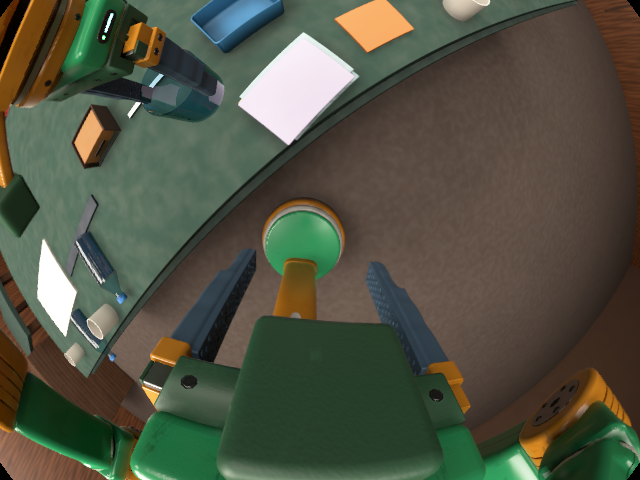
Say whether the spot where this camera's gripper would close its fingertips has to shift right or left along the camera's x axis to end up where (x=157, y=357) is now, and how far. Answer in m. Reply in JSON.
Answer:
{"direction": "left", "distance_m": 0.048}

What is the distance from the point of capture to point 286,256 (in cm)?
108.4

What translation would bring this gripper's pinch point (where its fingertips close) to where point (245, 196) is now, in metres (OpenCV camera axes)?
(-0.157, -0.113, 0.320)

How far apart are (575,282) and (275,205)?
3.287 m

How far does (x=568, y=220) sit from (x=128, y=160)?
9.309ft

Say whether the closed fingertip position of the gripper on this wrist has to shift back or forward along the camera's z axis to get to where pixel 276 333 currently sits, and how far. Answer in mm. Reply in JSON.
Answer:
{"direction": "back", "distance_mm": 125}

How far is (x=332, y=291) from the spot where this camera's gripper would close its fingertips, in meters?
1.254

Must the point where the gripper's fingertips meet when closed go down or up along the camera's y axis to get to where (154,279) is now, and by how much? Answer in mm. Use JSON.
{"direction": "down", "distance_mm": 83}

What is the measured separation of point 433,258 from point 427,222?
0.243 m

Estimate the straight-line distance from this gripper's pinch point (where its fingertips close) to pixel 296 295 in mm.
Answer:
660

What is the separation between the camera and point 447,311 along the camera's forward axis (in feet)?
4.857

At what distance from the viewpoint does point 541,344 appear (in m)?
1.813

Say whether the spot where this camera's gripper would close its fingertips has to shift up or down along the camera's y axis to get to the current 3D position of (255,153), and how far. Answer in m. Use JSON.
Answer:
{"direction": "up", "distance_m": 0.180}

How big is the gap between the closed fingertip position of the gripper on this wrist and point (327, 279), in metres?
1.208

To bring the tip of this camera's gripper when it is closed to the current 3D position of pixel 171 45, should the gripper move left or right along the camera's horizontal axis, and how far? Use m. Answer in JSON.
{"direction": "left", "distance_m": 0.083}

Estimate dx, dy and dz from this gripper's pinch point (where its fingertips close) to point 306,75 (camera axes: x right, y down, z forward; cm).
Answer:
(-1.7, -29.6, 16.1)

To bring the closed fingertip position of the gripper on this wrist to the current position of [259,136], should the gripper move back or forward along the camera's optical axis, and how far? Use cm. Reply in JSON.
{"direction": "forward", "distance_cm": 22.9}

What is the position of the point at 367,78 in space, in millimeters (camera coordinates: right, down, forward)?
(89, -303, 362)

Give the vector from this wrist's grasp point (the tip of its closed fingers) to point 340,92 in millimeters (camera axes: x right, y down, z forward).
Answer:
(42, -282, 194)

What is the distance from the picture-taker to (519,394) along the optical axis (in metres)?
2.259
